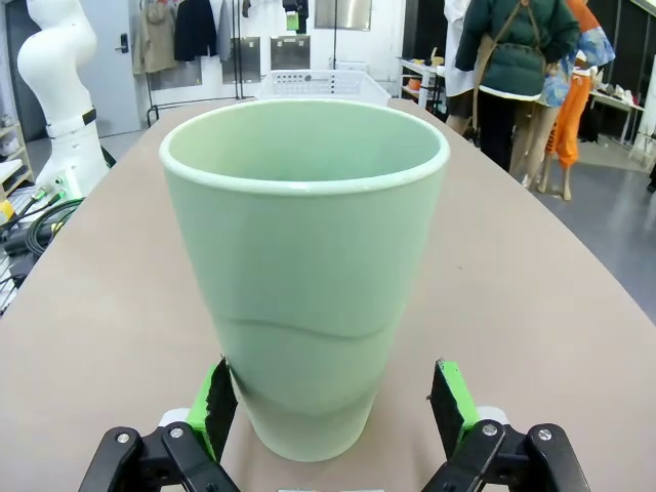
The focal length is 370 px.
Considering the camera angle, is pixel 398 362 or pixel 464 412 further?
pixel 398 362

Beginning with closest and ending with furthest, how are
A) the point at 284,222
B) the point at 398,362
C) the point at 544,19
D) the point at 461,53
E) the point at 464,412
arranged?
the point at 284,222 < the point at 464,412 < the point at 398,362 < the point at 544,19 < the point at 461,53

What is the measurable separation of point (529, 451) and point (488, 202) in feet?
1.24

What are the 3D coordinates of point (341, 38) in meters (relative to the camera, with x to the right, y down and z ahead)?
(0.111, -2.205, 3.240)

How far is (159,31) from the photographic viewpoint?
2857mm

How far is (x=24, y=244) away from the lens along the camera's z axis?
1.729ft

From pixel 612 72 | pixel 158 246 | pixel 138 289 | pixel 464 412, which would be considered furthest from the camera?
pixel 612 72

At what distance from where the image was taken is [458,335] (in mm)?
249

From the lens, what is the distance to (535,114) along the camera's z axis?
5.905 ft

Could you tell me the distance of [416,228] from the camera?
8.6 cm

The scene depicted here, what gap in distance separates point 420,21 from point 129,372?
4.13m

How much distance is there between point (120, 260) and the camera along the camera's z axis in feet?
1.01

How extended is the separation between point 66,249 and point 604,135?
619.3 cm

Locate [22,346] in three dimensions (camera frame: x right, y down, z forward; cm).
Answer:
(-24.5, 6.8, 21.6)

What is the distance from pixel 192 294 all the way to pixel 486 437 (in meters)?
0.24

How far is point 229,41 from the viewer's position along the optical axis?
10.087ft

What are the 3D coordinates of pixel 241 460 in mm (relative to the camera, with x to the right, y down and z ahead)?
(-47, 106, 174)

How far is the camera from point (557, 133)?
2.23 meters

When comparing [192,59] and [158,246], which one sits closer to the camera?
[158,246]

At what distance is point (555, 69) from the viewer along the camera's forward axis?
5.091 ft

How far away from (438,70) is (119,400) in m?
2.87

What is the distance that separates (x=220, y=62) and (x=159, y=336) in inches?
146.70

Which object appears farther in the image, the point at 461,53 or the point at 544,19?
the point at 461,53
